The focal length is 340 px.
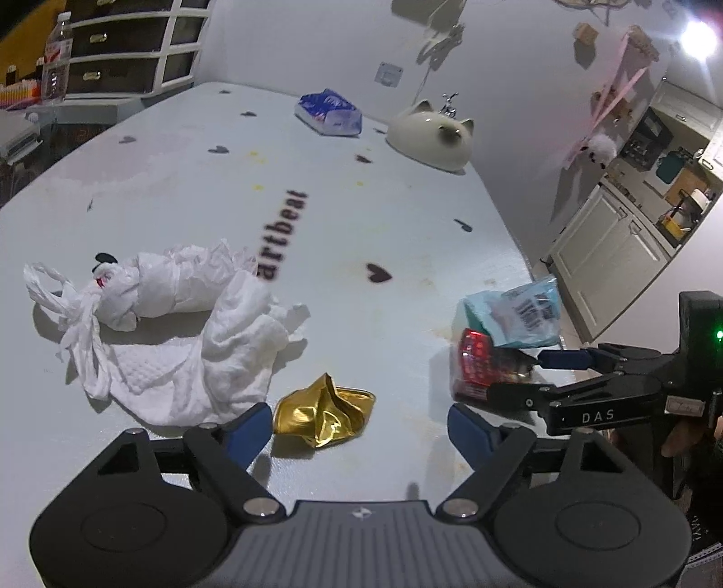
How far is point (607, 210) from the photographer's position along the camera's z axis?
1782mm

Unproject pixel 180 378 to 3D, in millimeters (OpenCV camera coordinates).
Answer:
(-101, 27, 171)

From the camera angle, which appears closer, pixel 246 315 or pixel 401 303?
pixel 246 315

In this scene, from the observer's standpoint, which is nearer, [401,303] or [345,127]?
[401,303]

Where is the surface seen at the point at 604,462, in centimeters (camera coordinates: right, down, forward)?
(6.9, 3.7, 7.1)

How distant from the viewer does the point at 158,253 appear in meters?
0.245

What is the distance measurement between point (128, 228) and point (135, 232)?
0.037 feet

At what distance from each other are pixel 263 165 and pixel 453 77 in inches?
22.12

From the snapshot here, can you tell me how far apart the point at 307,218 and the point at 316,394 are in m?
0.221

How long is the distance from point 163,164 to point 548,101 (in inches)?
33.70

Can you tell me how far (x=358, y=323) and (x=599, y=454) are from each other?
0.216m

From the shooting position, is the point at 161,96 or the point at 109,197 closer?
the point at 109,197

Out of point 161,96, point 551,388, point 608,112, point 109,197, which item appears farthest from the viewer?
point 608,112

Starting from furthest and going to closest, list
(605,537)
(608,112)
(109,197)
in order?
(608,112)
(109,197)
(605,537)

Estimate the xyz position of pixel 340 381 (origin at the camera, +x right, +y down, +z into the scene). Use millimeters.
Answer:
(-13, 36, 233)

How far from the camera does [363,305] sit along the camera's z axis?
289 millimetres

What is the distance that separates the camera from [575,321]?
200.1 cm

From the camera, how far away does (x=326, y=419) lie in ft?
0.659

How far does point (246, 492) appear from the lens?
65mm

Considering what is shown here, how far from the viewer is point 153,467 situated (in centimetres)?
6.9

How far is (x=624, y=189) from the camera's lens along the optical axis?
6.376 ft

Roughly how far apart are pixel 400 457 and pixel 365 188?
0.361 metres

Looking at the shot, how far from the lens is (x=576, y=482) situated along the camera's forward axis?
60 millimetres
